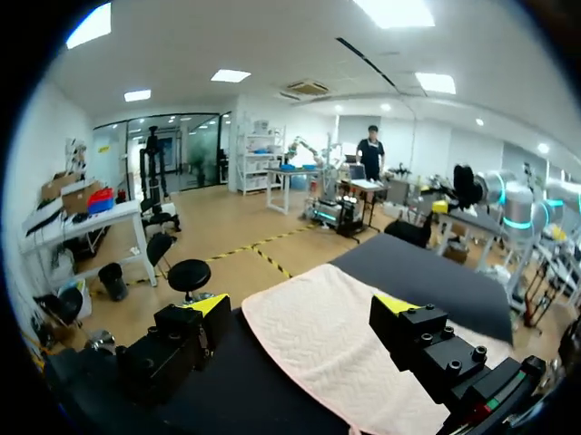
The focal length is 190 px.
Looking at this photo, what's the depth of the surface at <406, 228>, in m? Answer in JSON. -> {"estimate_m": 1.69}
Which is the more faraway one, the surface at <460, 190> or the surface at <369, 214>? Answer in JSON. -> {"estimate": "surface at <369, 214>"}
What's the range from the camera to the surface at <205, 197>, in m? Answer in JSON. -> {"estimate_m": 3.57}
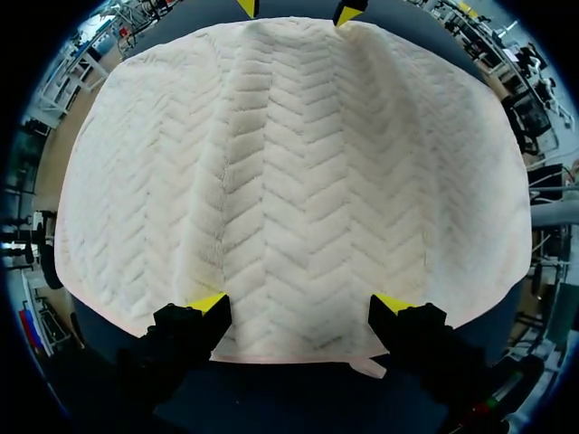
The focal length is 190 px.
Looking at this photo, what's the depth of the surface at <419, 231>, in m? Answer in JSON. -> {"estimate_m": 0.11}
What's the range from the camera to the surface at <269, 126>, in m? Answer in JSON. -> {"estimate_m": 0.11}
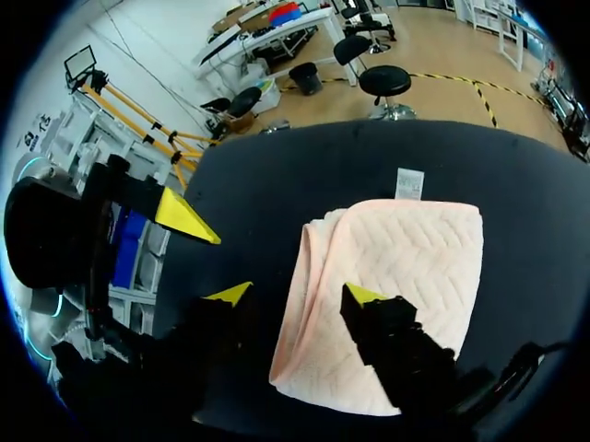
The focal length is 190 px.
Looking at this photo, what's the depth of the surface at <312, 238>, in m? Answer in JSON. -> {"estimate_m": 0.21}
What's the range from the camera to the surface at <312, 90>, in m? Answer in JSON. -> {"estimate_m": 1.39}
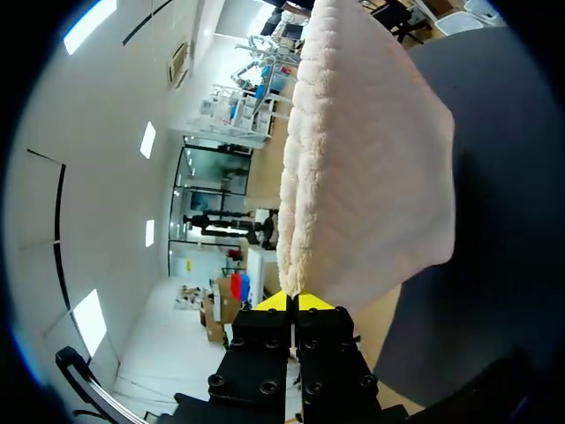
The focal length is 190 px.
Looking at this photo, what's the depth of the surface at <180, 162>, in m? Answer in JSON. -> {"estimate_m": 3.64}
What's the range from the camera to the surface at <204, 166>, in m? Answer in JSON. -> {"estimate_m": 3.95}
